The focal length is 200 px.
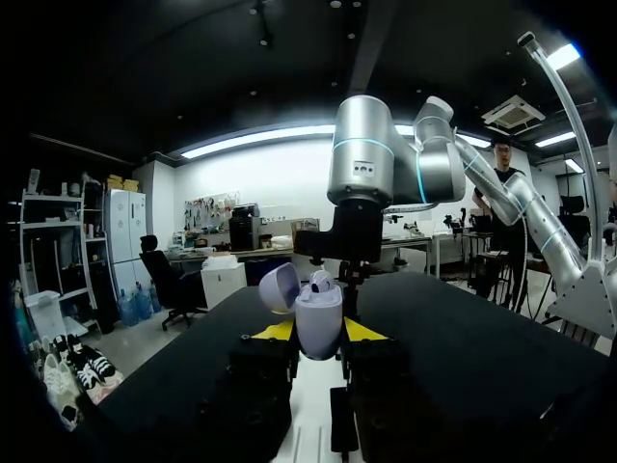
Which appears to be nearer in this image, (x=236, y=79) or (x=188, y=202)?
(x=236, y=79)

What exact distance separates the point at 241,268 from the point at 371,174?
2312 mm

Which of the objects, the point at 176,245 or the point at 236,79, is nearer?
the point at 236,79

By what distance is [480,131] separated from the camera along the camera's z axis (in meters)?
2.711

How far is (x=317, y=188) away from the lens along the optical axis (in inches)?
123.61

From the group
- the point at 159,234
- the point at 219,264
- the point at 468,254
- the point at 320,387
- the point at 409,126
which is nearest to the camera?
the point at 320,387

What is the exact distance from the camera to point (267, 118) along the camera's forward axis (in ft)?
8.645

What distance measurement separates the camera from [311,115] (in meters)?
2.631

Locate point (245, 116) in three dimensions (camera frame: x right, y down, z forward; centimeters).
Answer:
(-123.6, -202.6, 262.7)

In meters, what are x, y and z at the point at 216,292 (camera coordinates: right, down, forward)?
(-1.204, 0.565, 2.037)

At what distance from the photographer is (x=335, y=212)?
0.264 metres

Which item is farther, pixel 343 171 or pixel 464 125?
pixel 464 125

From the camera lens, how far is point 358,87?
2.208m

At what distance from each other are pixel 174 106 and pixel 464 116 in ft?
17.678

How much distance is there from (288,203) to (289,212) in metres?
0.157

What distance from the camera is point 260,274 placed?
2753 mm

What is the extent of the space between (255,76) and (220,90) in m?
0.636

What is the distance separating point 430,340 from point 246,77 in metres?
3.461

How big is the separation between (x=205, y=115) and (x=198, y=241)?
2.246m

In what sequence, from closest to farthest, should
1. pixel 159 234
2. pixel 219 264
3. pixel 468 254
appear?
1. pixel 219 264
2. pixel 159 234
3. pixel 468 254

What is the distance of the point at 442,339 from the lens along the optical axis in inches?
10.51

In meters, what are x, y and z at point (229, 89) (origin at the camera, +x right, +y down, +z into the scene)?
(-1.458, -2.417, 2.269)

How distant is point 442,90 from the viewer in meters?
2.355
